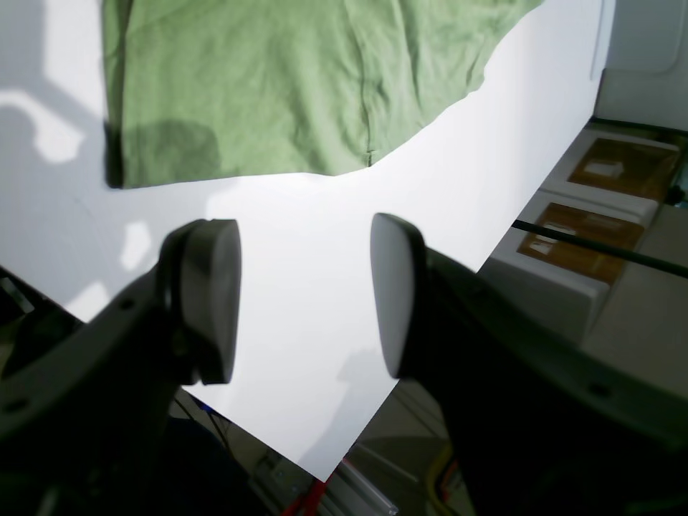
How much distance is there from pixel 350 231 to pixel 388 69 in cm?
13.1

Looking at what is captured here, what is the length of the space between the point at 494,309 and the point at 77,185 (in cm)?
18.3

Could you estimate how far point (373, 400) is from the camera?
594mm

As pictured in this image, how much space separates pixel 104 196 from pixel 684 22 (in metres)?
0.819

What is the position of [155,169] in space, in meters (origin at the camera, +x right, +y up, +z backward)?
(-0.097, 0.046, -0.193)

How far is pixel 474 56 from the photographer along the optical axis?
0.379 metres

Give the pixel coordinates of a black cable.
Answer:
(632, 257)

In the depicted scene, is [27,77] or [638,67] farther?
[638,67]

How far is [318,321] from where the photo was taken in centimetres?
38.0

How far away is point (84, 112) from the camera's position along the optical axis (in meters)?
0.161

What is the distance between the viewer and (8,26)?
13.2 cm

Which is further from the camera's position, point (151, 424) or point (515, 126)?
point (515, 126)

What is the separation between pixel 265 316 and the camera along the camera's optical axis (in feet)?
1.025

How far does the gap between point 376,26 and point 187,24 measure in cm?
13.8

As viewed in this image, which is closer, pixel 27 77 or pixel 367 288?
pixel 27 77

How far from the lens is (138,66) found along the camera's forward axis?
0.170 metres

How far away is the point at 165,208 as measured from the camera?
0.680ft

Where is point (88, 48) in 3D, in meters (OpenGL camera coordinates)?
(-0.107, 0.088, -0.153)
